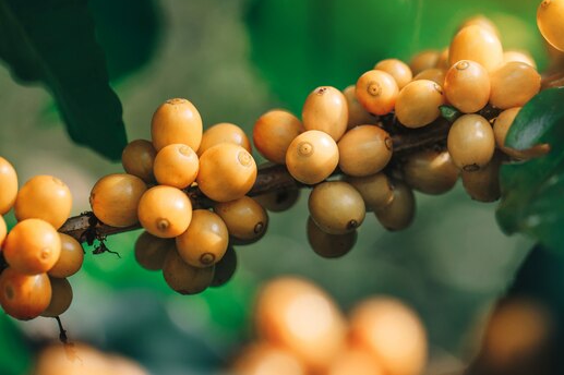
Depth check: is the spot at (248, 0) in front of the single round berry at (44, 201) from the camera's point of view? nope
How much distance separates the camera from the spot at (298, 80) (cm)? 36.0 cm
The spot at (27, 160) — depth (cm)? 36.5 cm
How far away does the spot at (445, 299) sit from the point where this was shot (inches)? 15.0 in
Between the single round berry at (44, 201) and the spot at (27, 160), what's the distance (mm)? 118 mm
